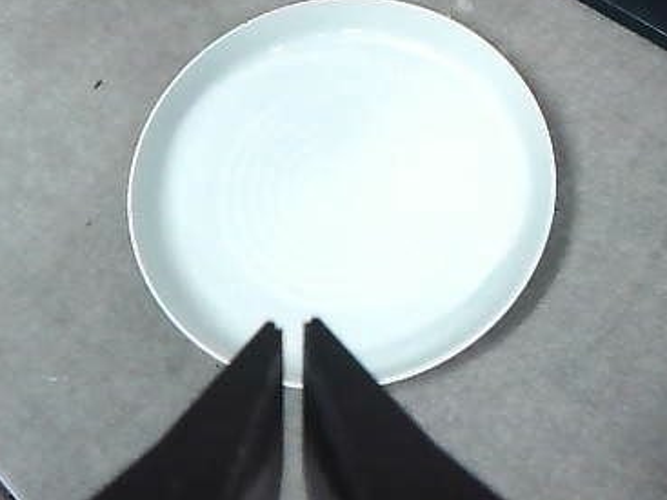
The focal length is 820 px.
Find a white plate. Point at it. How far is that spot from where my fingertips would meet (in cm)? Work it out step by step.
Where the fingertips would meet: at (295, 347), depth ≈ 12.3 cm
White plate: at (344, 162), depth ≈ 37.1 cm
Forward = object depth − fingertip depth = 37.1 − 12.3 = 24.8 cm
Right of the fingertips ≈ 2.4 cm
Down from the fingertips ≈ -2.4 cm
Total distance = √(forward² + right² + down²) = √(24.8² + 2.4² + (-2.4)²) = 25.0 cm
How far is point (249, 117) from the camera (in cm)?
38.9
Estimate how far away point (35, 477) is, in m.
0.338
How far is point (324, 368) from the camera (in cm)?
10.4
